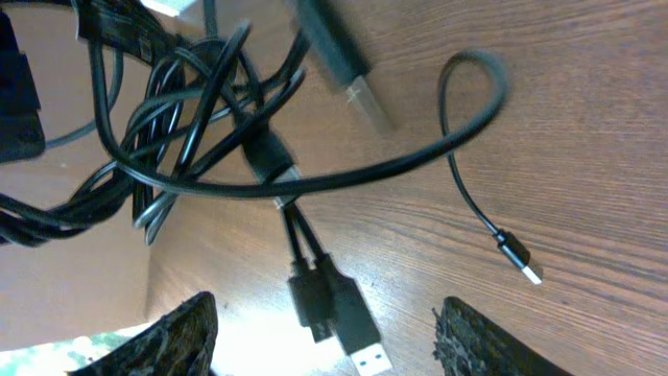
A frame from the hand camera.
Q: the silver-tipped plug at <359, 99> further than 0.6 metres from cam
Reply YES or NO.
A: NO
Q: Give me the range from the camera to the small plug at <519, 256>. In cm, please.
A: About 24.8 centimetres.
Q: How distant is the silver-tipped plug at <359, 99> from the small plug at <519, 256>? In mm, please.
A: Around 225 millimetres.
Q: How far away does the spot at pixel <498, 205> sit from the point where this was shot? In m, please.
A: About 0.262 metres from the camera.
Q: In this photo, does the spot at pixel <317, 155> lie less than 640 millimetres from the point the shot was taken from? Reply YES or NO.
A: YES
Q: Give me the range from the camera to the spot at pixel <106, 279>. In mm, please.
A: Approximately 836 millimetres.
